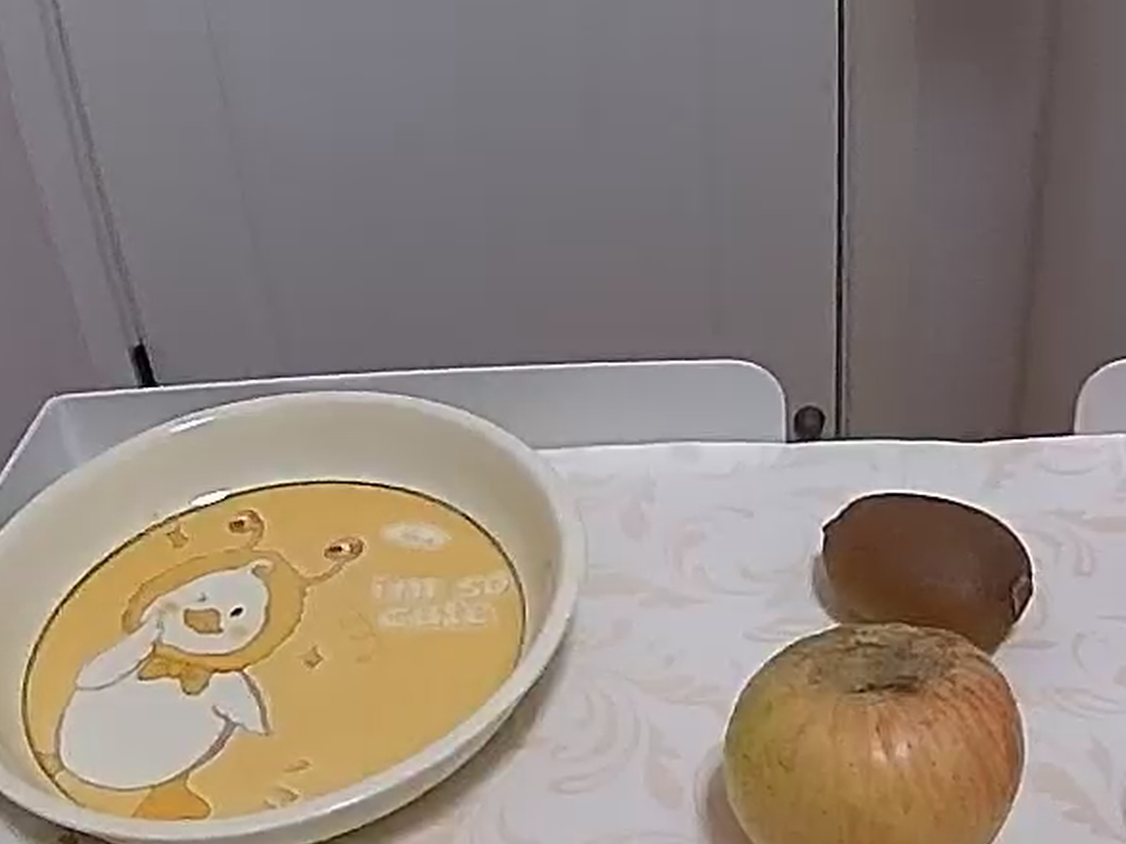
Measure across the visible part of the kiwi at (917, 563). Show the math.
Real size ≈ 6.4 cm
Opposite edges: (823, 544), (1032, 588)
Apparent size = √((1032 − 823)² + (588 − 544)²) = 214 px
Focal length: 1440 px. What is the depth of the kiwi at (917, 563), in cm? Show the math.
Distance from the camera = focal length × real size ÷ apparent size = 1440 × 6.4 ÷ 214 = 43.1 cm
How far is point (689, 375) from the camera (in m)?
0.492
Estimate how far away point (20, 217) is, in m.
1.281
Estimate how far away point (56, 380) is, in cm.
138.5
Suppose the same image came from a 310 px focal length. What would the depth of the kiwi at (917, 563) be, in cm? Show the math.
Distance from the camera = focal length × real size ÷ apparent size = 310 × 6.4 ÷ 214 = 9.3 cm
